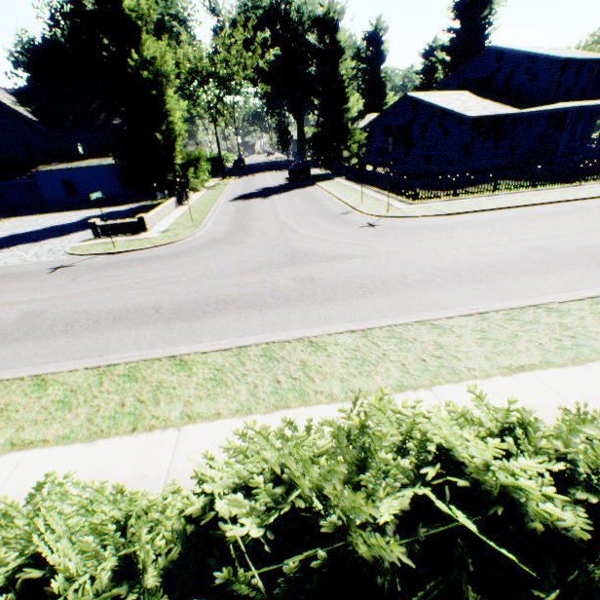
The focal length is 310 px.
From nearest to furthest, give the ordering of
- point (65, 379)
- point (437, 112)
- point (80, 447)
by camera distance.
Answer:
1. point (80, 447)
2. point (65, 379)
3. point (437, 112)

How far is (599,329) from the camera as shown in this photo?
6115 millimetres

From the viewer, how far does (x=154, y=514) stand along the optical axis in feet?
9.60

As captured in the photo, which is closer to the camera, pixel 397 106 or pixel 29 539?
pixel 29 539

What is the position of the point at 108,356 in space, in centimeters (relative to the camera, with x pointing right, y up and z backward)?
(-422, -126, -685)

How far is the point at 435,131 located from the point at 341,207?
13.4 meters

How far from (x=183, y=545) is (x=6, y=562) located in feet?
4.97

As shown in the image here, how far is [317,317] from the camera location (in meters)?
7.65

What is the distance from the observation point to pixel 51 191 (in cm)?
2881

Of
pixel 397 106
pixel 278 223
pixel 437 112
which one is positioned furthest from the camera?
pixel 397 106

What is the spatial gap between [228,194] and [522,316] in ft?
89.3

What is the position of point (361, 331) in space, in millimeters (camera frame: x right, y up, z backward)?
(1328, -680, -6718)

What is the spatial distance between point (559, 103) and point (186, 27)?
49019 mm

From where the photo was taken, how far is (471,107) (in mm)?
24354

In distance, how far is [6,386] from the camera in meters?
6.03

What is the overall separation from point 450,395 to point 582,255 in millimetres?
8390

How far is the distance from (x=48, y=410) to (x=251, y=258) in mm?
7844

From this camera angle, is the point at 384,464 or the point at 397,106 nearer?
the point at 384,464

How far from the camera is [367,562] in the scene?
8.15 feet

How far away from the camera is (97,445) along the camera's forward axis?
4.61 metres

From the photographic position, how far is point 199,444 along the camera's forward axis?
4.49 m

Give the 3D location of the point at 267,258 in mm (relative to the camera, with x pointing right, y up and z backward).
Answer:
(-1239, 1567, -11776)

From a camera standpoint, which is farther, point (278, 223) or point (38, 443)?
point (278, 223)
